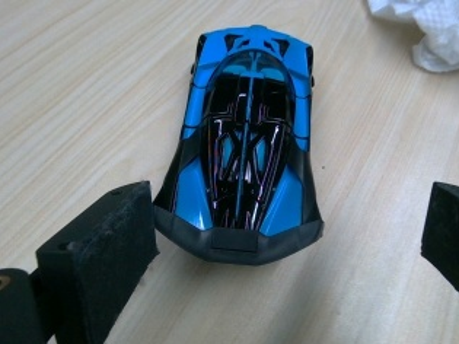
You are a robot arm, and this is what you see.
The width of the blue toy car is 2.4 in.
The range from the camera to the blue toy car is 5.0 in.
